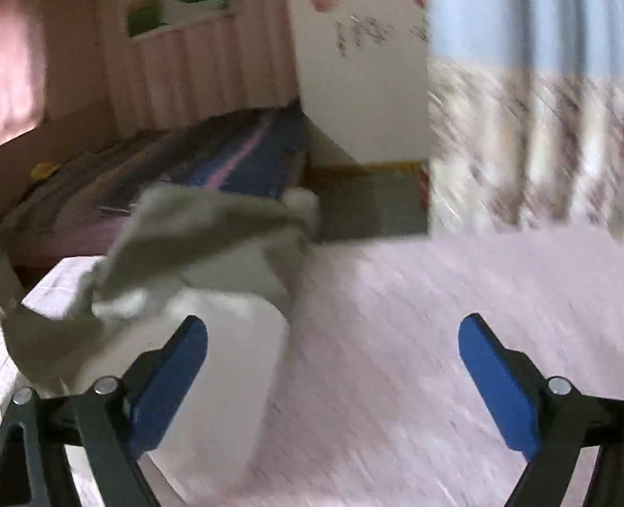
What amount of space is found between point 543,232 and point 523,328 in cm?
22.2

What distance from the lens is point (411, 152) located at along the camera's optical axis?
8.216ft

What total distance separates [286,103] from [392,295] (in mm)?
2952

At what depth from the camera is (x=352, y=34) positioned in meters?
2.04

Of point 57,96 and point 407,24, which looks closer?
point 407,24

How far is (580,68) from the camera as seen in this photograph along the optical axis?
1.039ft

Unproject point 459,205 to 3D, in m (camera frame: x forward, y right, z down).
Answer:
(0.493, 0.235, -0.074)

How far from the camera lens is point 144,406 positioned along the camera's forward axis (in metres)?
0.07

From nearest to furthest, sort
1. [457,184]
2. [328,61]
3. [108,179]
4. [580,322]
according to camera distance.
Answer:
1. [580,322]
2. [457,184]
3. [108,179]
4. [328,61]

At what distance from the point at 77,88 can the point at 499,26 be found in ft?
12.10

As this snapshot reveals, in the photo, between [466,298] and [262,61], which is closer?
[466,298]

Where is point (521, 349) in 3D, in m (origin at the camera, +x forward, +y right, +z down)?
(0.279, 0.208, 0.102)

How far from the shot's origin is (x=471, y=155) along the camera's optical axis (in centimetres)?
42.5

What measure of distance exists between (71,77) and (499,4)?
3.67 m

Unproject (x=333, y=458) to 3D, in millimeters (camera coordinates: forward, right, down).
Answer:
(229, 14, 164)

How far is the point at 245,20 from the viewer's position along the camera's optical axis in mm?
2487

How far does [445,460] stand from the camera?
208mm

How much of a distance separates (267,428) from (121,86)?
150.53 inches

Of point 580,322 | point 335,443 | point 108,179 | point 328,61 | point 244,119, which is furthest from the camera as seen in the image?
point 244,119

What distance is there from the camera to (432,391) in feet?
0.88

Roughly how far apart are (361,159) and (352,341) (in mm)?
2426

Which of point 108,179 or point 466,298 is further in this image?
point 108,179

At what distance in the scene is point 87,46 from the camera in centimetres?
244.2
